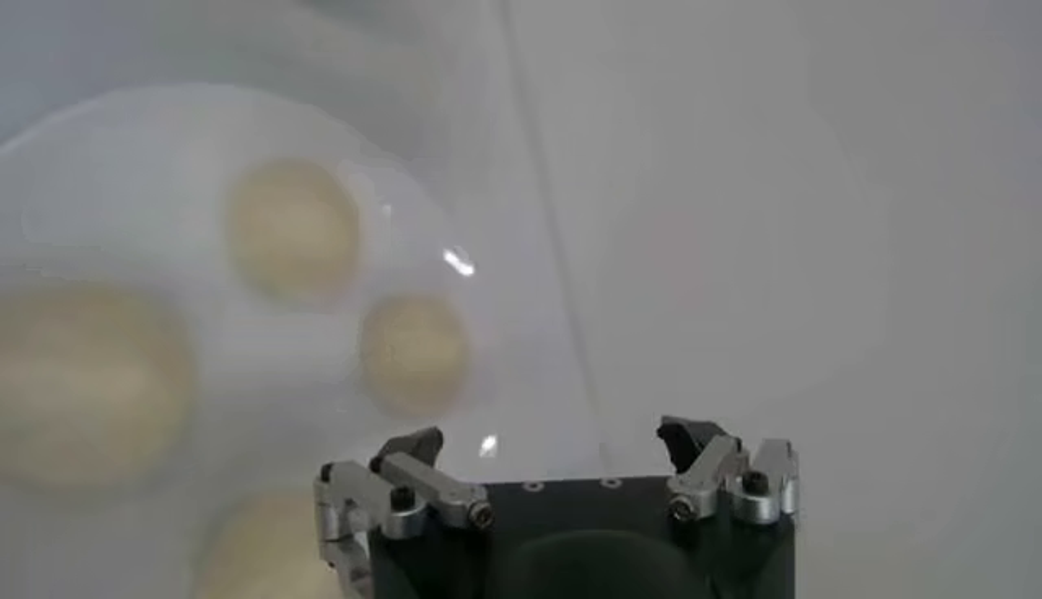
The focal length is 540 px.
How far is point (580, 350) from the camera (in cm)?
60.8
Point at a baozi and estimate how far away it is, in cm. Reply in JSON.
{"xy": [411, 349], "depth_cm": 40.0}
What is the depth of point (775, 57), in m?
0.458
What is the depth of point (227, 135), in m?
0.312
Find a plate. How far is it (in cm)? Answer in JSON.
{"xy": [165, 148], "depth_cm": 28.2}
